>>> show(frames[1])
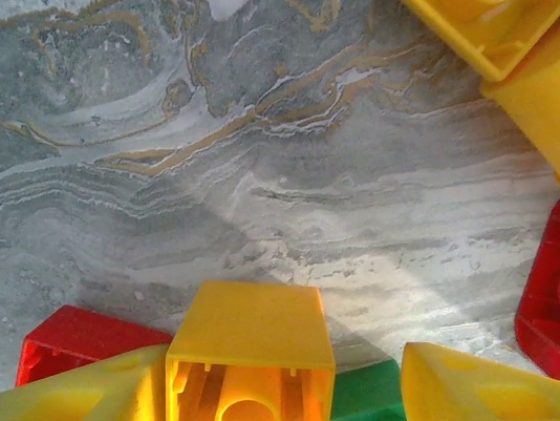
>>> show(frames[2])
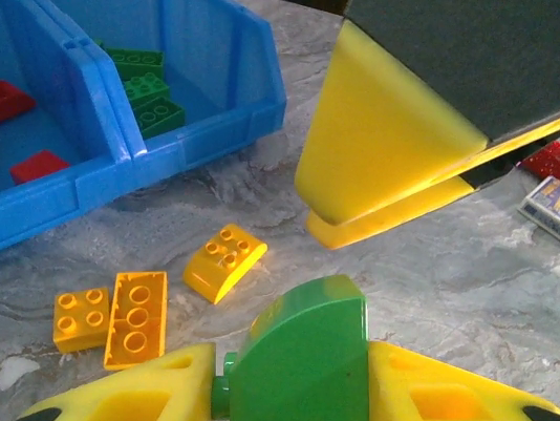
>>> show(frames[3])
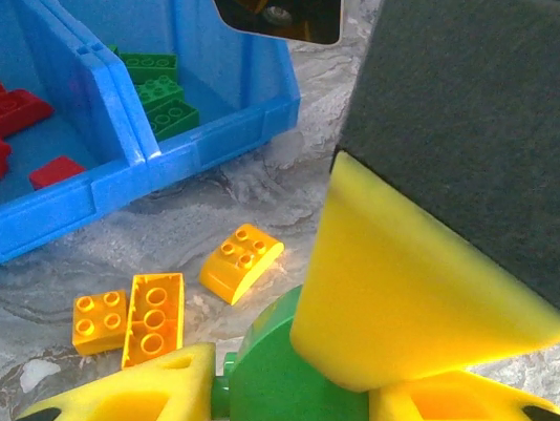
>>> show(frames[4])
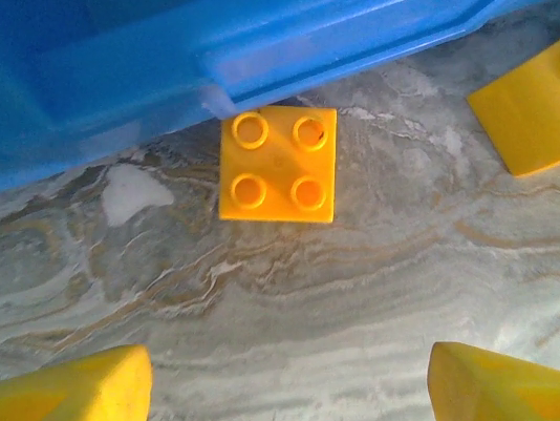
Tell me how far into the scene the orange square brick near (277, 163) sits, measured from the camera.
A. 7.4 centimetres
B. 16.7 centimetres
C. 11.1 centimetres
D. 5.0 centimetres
C
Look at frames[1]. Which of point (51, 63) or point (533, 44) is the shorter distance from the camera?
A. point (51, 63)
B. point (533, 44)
B
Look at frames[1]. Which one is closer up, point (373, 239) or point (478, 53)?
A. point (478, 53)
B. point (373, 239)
A
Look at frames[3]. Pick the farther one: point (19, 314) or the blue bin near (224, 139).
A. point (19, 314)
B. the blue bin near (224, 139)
B
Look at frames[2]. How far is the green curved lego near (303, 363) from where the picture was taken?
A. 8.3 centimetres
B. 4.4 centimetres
A
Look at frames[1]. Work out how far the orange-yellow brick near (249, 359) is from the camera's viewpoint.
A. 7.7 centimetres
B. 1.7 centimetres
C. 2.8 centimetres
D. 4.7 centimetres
A
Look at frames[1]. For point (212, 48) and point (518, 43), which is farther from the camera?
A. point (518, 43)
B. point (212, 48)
B
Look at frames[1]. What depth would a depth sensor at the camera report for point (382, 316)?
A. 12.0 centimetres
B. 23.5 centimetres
A
